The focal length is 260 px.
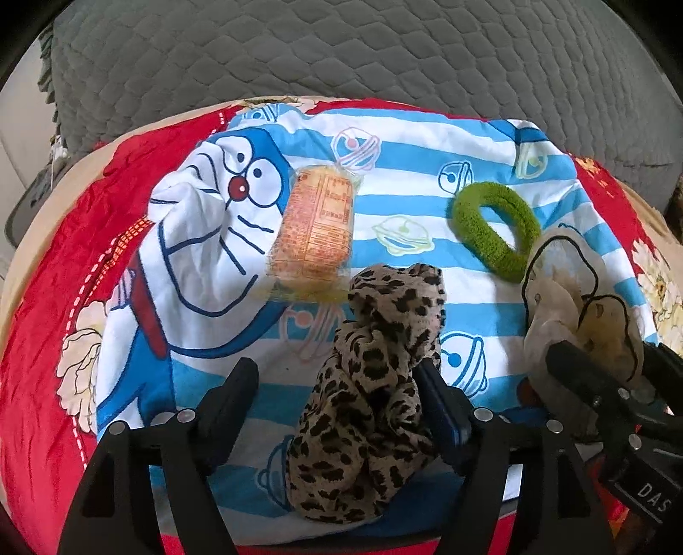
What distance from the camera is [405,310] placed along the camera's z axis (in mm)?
86

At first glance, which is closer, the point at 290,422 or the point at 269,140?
the point at 290,422

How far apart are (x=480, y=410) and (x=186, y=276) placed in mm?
140

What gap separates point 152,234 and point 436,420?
14.1cm

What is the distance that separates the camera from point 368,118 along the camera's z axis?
0.167 m

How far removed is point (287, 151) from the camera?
16.7cm

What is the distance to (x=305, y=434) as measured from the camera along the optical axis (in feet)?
0.258

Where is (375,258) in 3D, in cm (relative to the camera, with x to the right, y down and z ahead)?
(2.2, -2.1, 15.6)

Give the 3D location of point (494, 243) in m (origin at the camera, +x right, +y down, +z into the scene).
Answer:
(0.100, -0.031, 0.145)

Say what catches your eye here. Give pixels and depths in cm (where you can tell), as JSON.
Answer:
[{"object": "orange snack pack", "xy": [316, 230], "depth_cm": 13.5}, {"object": "green scrunchie", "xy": [495, 230]}, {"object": "grey quilt", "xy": [341, 56]}, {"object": "striped cartoon cloth", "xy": [427, 141], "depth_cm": 16.7}, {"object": "red floral blanket", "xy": [64, 273]}, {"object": "leopard scrunchie", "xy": [376, 384], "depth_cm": 8.2}]

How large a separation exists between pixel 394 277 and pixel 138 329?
4.40 inches

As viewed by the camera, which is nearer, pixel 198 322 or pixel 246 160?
pixel 198 322

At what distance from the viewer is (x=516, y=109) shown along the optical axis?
318 mm

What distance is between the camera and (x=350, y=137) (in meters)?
0.166

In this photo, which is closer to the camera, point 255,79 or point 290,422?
point 290,422

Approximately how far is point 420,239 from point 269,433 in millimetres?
142

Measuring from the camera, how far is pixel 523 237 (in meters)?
0.157

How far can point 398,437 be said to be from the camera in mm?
79
